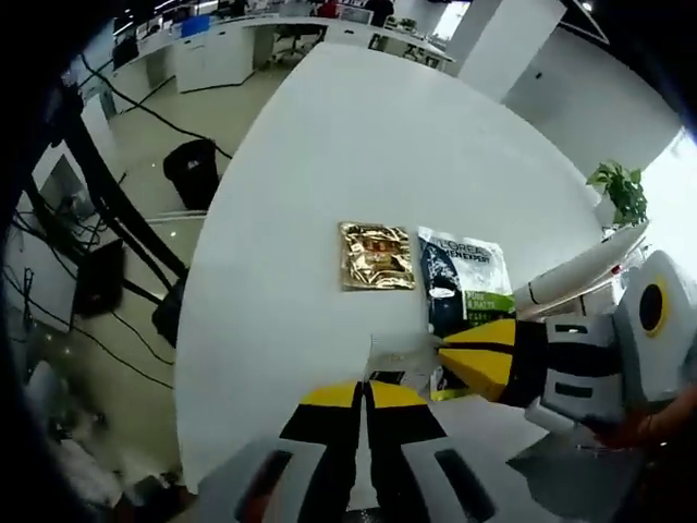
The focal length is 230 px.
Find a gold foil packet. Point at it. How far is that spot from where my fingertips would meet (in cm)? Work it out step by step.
Where the fingertips would meet: pixel (354, 363), depth ≈ 12.4 cm
Gold foil packet: pixel (376, 255), depth ≈ 19.6 cm
Forward = object depth - fingertip depth = 19.6 - 12.4 = 7.2 cm
Right of the fingertips ≈ 1.7 cm
Down from the fingertips ≈ -6.7 cm
Total distance = √(forward² + right² + down²) = √(7.2² + 1.7² + (-6.7)²) = 10.0 cm
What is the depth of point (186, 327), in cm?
13.5
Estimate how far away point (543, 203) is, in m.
0.358
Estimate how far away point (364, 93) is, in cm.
33.4
